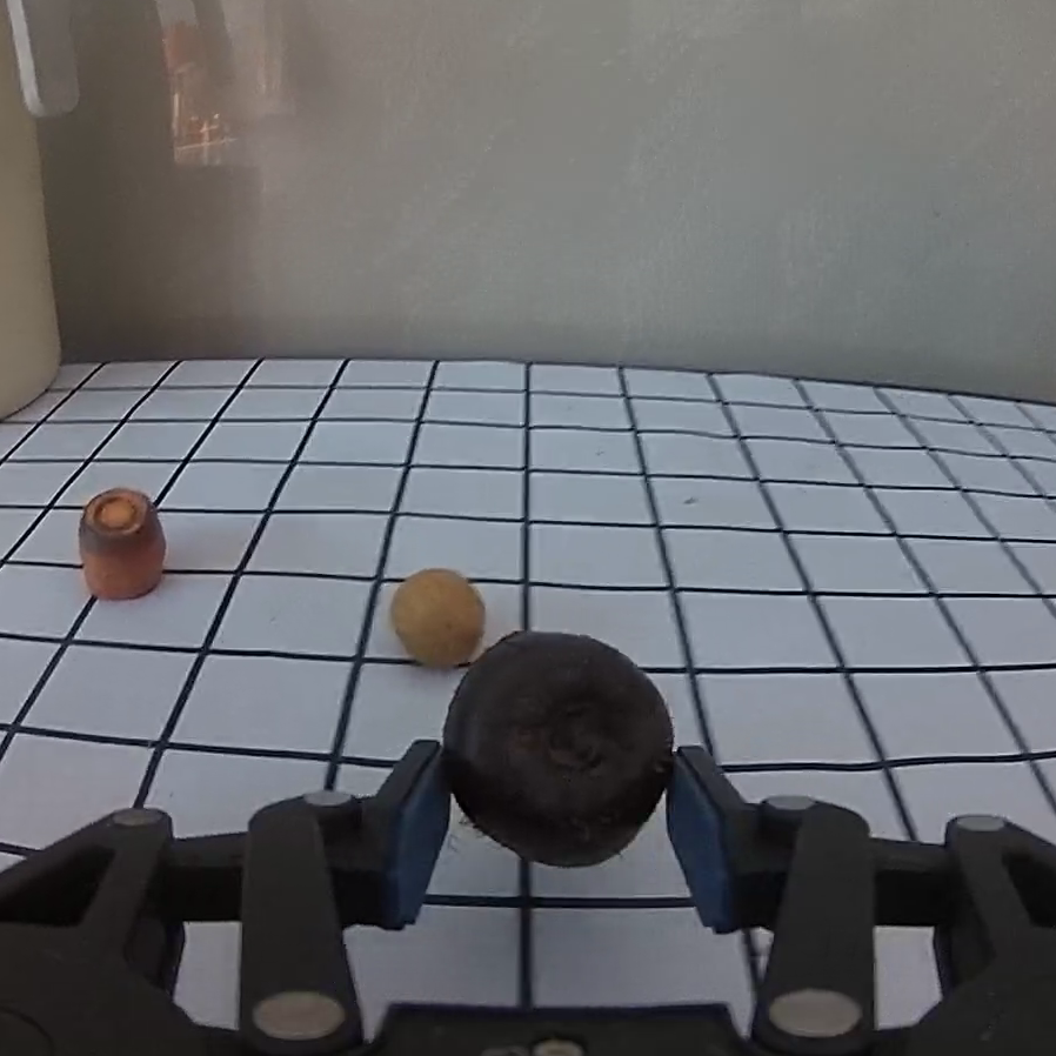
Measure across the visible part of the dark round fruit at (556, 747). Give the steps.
Real size: about 3.7 cm
Edge pixels: (503, 844), (612, 647)
Size in the image = sqrt((612 - 503)^2 + (844 - 647)^2) = 225 px
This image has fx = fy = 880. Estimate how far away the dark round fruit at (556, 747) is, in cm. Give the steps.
Depth = focal length * real size / size in the image = 880 * 3.7 / 225 = 14.5 cm
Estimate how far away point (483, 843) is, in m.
0.19
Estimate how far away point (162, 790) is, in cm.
19.3
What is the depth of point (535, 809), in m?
0.13
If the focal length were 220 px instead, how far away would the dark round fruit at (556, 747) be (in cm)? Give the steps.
Depth = focal length * real size / size in the image = 220 * 3.7 / 225 = 3.6 cm
